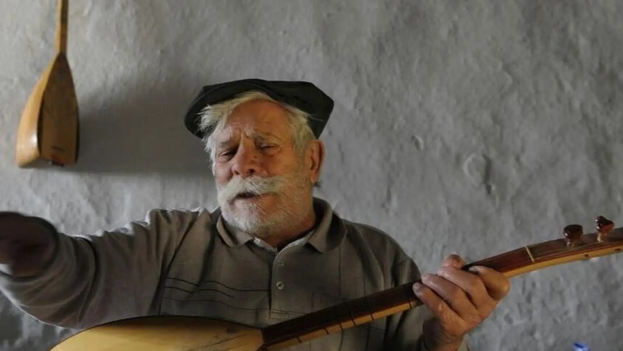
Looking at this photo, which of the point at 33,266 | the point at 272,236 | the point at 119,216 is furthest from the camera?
the point at 119,216

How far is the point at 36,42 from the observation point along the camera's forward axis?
6.56 feet

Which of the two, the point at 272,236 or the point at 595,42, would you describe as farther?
the point at 595,42

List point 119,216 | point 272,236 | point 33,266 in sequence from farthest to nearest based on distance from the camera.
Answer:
point 119,216
point 272,236
point 33,266

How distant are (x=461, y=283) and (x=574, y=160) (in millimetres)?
923

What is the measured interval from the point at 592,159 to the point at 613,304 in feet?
1.17

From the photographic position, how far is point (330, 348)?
137cm

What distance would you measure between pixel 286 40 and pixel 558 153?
744mm

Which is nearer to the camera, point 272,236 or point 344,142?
point 272,236

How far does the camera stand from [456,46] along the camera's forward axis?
2.06 metres

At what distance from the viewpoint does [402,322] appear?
144cm

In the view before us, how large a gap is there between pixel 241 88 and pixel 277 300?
417mm

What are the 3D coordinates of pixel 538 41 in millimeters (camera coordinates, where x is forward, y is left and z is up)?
(2055, -581, 343)

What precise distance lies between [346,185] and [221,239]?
1.91 ft

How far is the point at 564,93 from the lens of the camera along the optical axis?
2022mm

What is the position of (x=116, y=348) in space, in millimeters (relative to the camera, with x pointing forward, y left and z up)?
(1269, 323, -286)

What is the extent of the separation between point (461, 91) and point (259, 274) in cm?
87

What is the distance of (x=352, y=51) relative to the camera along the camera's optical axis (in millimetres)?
2052

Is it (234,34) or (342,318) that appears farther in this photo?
(234,34)

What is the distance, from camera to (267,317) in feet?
4.49

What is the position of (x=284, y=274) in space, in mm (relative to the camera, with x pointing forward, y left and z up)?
(1402, 50, -177)

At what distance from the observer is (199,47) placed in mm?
2037

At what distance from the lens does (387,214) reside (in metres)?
1.97
